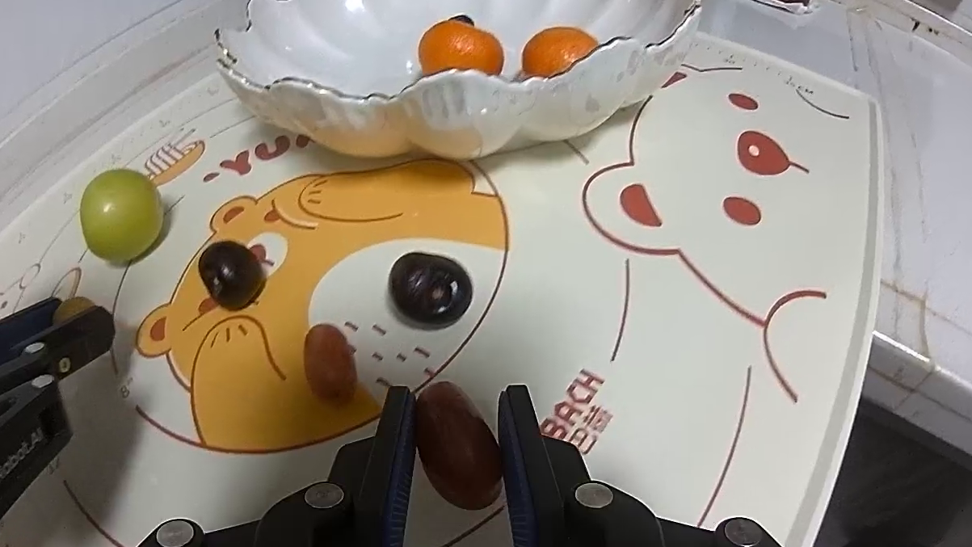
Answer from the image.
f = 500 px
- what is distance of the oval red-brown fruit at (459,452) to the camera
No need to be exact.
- 4 inches from the camera.
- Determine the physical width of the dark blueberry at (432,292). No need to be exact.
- Best guess: 1 inch.
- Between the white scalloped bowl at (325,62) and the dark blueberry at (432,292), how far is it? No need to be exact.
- Close to 9 inches.
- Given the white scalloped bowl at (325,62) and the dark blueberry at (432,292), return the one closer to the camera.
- Should be the dark blueberry.
